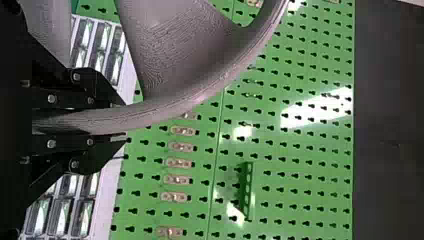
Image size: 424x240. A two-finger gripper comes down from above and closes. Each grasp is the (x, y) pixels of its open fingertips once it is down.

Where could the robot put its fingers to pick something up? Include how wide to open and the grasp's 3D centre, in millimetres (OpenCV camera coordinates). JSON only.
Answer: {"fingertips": [[238, 187], [259, 191]], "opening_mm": 67, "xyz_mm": [108, 202, 646]}

